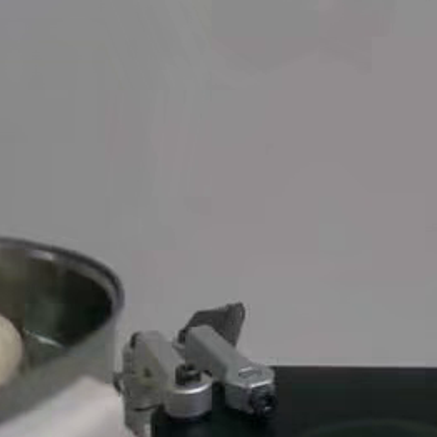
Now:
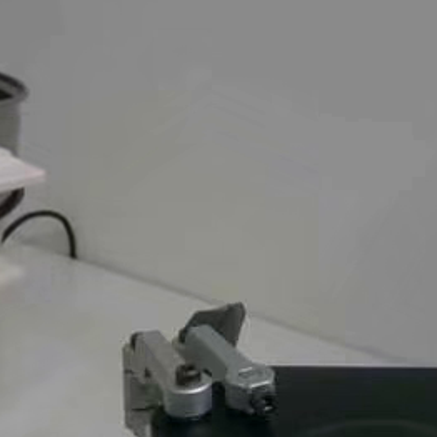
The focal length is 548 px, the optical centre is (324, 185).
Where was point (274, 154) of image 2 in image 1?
[372, 299]
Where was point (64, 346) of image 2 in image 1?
out of view
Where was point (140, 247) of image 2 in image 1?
hidden
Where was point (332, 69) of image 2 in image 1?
[430, 206]
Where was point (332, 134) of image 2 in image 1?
[436, 275]
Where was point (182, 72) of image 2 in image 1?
[268, 216]
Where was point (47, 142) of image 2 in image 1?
[133, 293]
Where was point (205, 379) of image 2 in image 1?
on the gripper
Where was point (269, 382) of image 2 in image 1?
on the gripper
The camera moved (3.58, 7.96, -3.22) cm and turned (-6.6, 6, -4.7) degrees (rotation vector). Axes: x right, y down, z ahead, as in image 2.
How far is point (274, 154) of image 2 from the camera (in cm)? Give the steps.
In image 1: (372, 299)
Lens distortion: small
Corrected for the turn = (372, 299) rotated by (6.6, -6, 4.7) degrees = (307, 235)
Disparity in y = 235 − 154 = 81 px
Pixels from centre = 235 − 185 = 50 px
Depth = (focal length × move down − pixels from centre × move ahead) / disparity = (548 × 7.96 − 50 × (-3.22)) / 81 = (4362.08 − (-161)) / 81 = 4523.08 / 81 = 55.8 cm
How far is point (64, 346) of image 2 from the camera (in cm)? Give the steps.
In image 1: out of view, so can't triangulate
Depth by eye ≈ 46.9 cm
